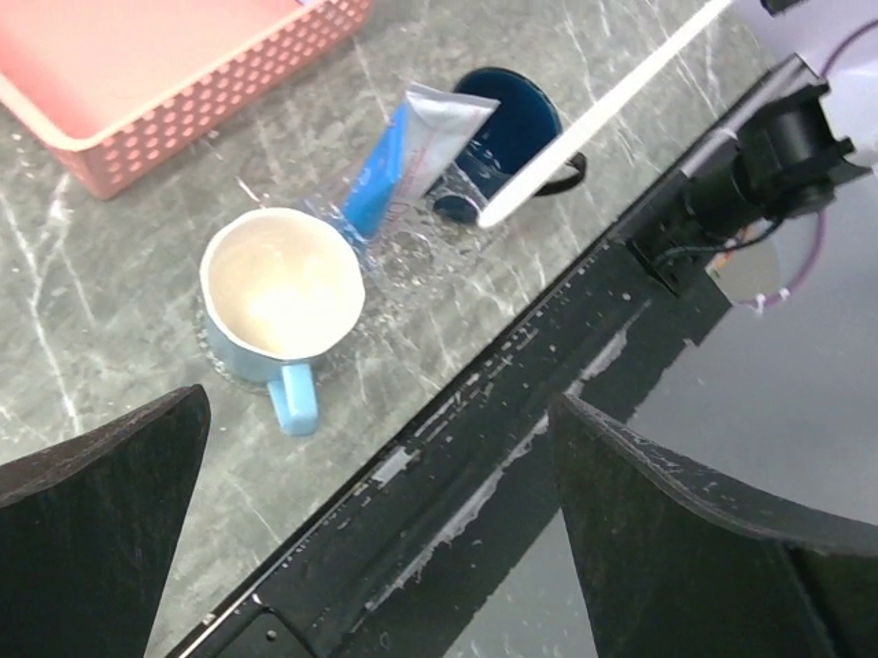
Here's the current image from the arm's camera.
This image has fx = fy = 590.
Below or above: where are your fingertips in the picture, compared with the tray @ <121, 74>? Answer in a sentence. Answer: In the picture, the fingertips are below the tray @ <121, 74>.
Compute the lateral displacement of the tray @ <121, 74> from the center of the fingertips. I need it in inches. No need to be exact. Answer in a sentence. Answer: The side-to-side move that centers the gripper on the tray @ <121, 74> is 8 inches to the left.
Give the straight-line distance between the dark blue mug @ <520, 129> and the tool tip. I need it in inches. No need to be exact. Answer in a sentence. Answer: Measured from the fingertips, the dark blue mug @ <520, 129> is 14 inches away.
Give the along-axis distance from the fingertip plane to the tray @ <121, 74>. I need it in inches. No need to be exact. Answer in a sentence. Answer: In the gripper's forward direction, the gap from the tips to the tray @ <121, 74> measures 13 inches.
